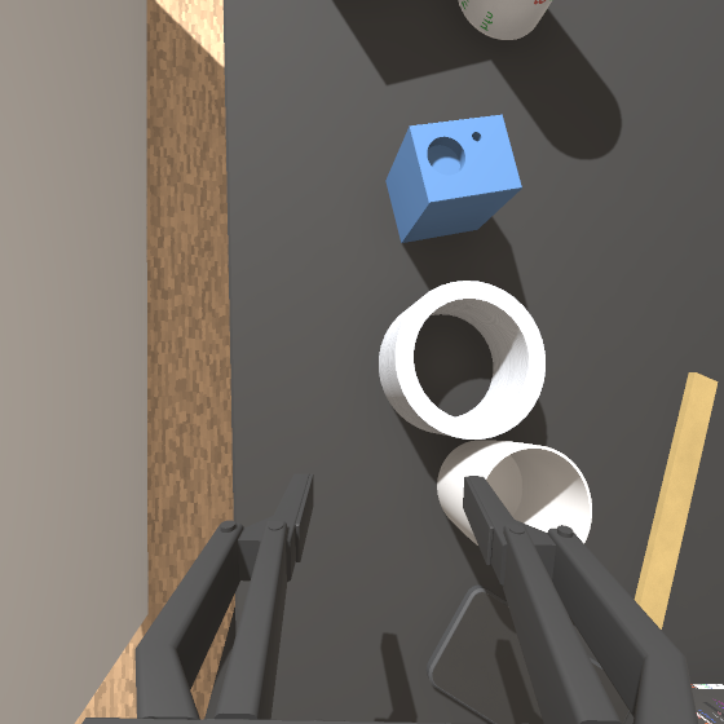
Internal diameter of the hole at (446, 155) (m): 0.024 metres
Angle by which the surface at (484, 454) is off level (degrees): 88 deg
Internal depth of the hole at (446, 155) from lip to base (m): 0.008 metres
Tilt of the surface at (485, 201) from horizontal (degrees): 90 deg
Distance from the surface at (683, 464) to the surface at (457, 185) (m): 0.277 metres
